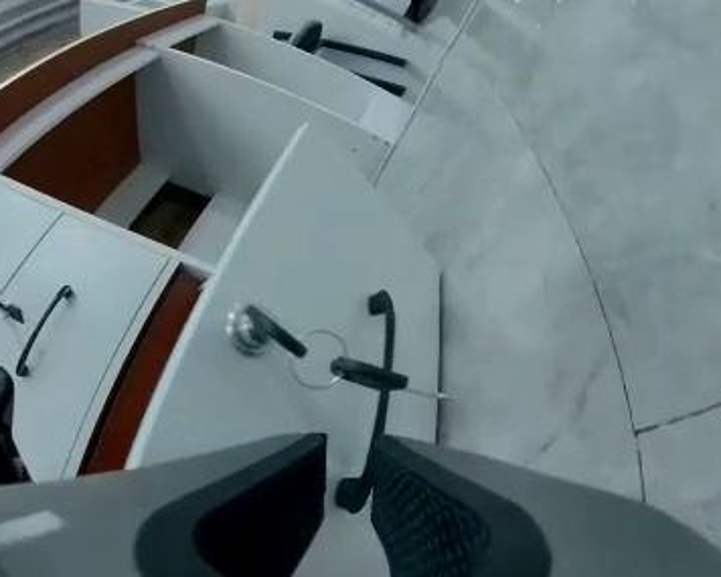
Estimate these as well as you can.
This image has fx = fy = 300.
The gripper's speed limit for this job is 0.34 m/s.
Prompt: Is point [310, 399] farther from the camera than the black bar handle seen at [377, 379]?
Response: Yes

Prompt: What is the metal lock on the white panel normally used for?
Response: Keeping the cabinet secured

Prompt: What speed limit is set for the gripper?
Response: 0.34 m/s

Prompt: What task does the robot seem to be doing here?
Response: Opening or closing a cabinet door

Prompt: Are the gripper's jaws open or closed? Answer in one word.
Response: Open

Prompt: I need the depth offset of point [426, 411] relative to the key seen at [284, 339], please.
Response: About 10.6 cm

